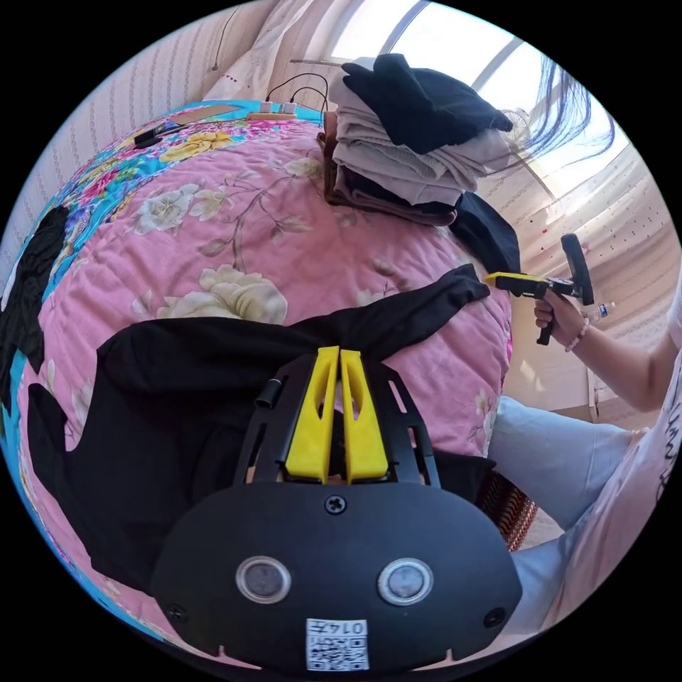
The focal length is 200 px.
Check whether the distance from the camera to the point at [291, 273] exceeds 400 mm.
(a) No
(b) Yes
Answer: (a) No
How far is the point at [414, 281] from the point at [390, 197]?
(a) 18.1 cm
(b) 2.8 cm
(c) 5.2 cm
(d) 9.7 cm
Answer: (a) 18.1 cm
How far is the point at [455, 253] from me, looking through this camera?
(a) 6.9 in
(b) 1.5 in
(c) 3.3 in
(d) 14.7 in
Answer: (d) 14.7 in
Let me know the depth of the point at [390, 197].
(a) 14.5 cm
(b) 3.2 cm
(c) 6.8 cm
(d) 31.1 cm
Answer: (d) 31.1 cm
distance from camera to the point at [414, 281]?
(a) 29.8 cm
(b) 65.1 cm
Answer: (a) 29.8 cm
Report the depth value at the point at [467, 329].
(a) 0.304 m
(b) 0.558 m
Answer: (a) 0.304 m
